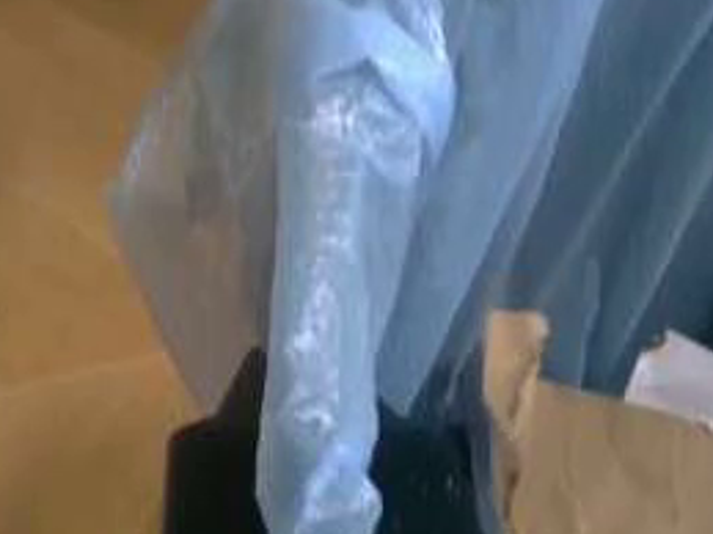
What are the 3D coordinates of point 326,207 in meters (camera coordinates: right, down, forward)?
(-0.003, -0.004, 0.093)

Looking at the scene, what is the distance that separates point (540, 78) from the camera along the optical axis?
147mm

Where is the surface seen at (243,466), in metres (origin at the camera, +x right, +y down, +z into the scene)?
(-0.015, 0.020, 0.117)

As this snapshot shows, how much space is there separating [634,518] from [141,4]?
631 mm

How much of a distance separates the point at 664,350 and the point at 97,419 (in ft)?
1.32

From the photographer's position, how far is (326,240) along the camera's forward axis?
0.09 metres

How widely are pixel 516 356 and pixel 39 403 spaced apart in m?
0.43

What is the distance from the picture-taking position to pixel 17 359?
546 mm

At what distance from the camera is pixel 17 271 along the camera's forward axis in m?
0.58

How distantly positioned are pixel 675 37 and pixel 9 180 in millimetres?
540

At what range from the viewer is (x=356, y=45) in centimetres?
9.6

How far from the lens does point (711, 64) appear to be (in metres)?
0.18

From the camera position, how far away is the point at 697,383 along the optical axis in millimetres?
201

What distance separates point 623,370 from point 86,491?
0.38m

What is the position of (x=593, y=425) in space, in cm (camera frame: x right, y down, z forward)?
(4.8, 2.5, 19.2)

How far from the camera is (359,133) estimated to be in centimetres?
9.4

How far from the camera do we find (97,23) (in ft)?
2.36
